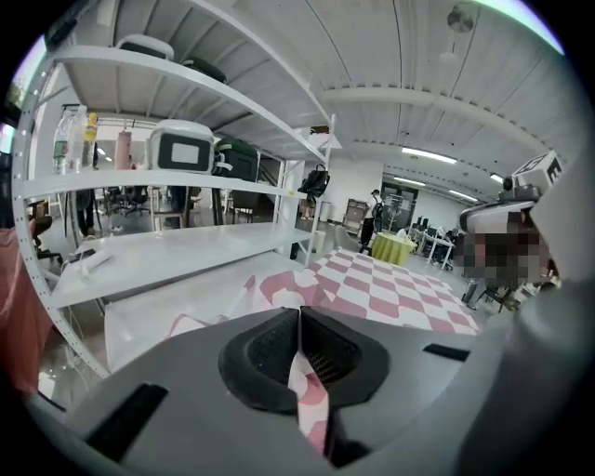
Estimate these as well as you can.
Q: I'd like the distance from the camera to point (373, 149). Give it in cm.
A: About 341.4 cm.
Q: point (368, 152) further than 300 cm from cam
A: Yes.
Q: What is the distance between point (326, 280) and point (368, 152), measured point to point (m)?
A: About 4.789 m.
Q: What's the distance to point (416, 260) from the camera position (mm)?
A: About 3184 mm.
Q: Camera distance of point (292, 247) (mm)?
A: About 2229 mm.
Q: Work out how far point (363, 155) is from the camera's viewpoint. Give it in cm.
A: About 409.8 cm.
